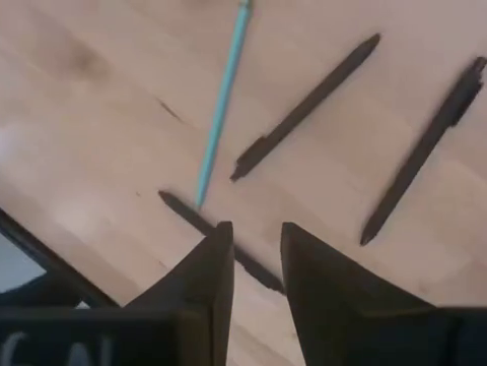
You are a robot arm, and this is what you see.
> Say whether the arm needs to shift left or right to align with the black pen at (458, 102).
right
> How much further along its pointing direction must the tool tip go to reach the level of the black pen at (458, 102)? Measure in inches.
4.4 inches
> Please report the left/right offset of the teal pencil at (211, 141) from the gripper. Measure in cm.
left by 2.8 centimetres
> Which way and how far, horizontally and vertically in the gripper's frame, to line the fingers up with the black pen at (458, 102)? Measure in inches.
right by 5.1 inches and up by 1.2 inches
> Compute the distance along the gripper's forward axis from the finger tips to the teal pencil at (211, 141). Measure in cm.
17.1 centimetres
